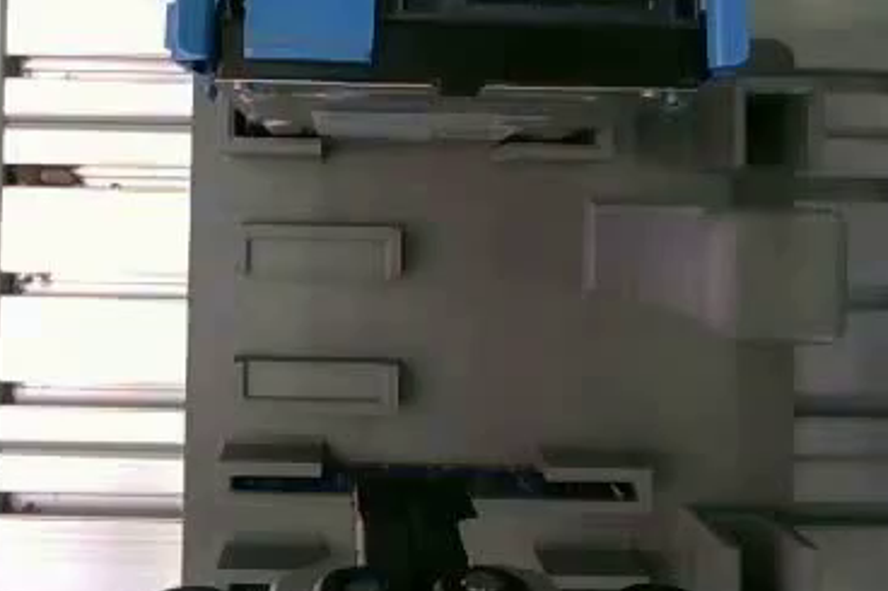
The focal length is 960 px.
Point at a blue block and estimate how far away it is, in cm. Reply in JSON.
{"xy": [310, 10], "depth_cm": 19.3}
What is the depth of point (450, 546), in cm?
12.8
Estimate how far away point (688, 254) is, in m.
0.226
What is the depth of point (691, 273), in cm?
22.6
